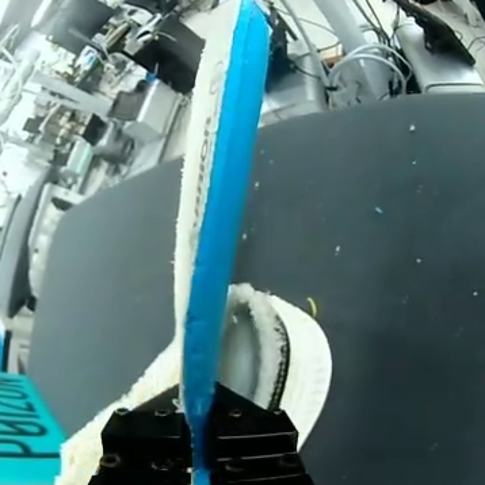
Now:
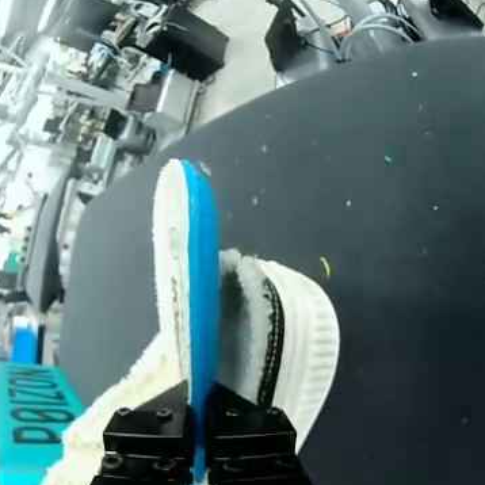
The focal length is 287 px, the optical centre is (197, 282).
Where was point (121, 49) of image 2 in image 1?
[109, 54]
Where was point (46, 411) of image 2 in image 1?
[18, 423]
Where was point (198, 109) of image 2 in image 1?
[178, 121]
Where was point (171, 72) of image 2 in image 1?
[156, 82]
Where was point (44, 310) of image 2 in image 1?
[11, 315]
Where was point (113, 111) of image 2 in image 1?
[94, 116]
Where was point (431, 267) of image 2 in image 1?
[410, 315]
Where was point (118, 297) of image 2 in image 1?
[95, 314]
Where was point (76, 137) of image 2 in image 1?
[54, 139]
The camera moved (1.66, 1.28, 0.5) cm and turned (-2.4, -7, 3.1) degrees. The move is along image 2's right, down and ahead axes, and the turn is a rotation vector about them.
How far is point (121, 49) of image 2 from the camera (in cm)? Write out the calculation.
Match in image 1: (109, 54)
Lens distortion: too large to triangulate
Estimated depth ≈ 151.7 cm
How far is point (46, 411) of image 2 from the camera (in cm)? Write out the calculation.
Match in image 1: (18, 423)
Lens distortion: too large to triangulate
Estimated depth ≈ 36.0 cm
